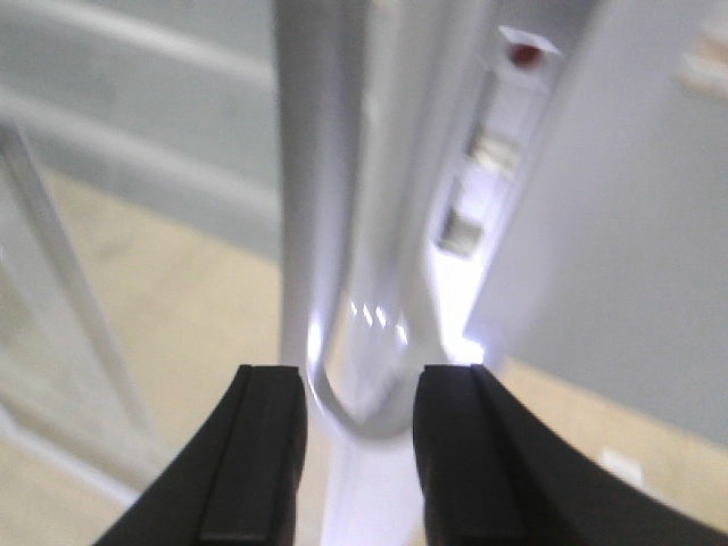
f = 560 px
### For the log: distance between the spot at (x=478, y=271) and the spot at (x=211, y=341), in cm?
103

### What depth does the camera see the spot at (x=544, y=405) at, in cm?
116

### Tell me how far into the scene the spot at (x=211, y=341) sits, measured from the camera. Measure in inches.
47

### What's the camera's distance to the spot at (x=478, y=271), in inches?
10

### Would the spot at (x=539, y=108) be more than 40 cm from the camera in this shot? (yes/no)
no

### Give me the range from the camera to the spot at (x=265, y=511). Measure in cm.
8

